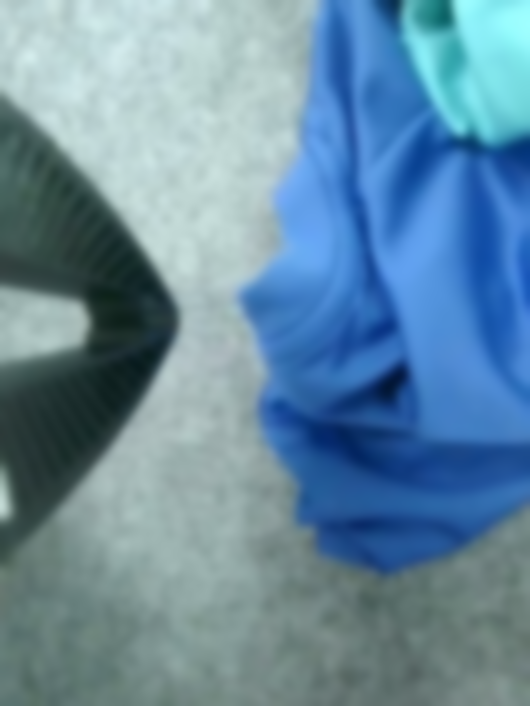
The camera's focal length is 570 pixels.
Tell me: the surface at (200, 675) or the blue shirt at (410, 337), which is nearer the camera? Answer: Comparing the surface at (200, 675) with the blue shirt at (410, 337), the nearer to the camera is the blue shirt at (410, 337).
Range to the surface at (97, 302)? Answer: Looking through the camera, the surface at (97, 302) is about 11.4 cm away.
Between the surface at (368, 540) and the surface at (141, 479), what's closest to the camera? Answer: Looking at the surface at (368, 540) and the surface at (141, 479), what sits nearer the lens is the surface at (368, 540).
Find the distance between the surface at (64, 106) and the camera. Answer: Relative to the camera, the surface at (64, 106) sits at a depth of 23.0 cm.
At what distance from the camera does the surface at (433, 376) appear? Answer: In this image, the depth of the surface at (433, 376) is roughly 14.7 cm.
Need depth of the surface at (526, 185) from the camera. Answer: The camera sees the surface at (526, 185) at a depth of 16.9 cm.
